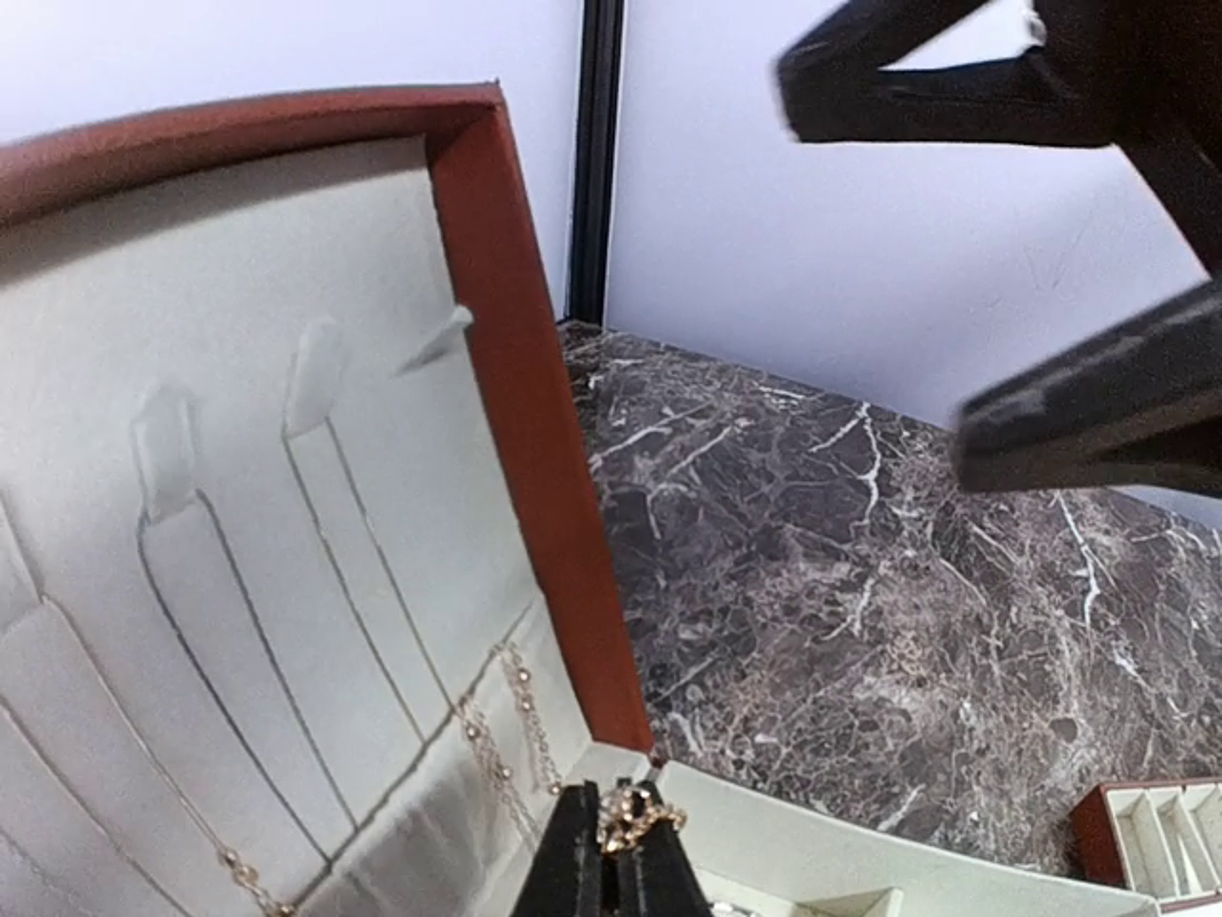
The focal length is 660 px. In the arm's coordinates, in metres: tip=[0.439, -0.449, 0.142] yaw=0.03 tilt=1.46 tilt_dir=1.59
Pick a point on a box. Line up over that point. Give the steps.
Box: at (316, 648)
Where the gripper would land: below the picture
Gap right in the picture ≈ -0.049 m
Gap up in the picture ≈ 0.016 m
Picture right, in the arm's axes = (cos(yaw), sin(yaw)) = (cos(0.03), sin(0.03)) = (1.000, 0.030)
Picture up, in the arm's axes = (-sin(yaw), cos(yaw)) = (-0.030, 1.000)
Move = gap right * picture right + gap up * picture up = -0.049 * (1.000, 0.030) + 0.016 * (-0.030, 1.000) = (-0.049, 0.015) m
Goal = tip + move = (0.439, -0.449) + (-0.049, 0.015) = (0.390, -0.434) m
Distance to move = sqrt((-0.049)^2 + 0.015^2) = 0.051 m
Lined up already (within 0.02 m)? 0.051 >= 0.02, so no
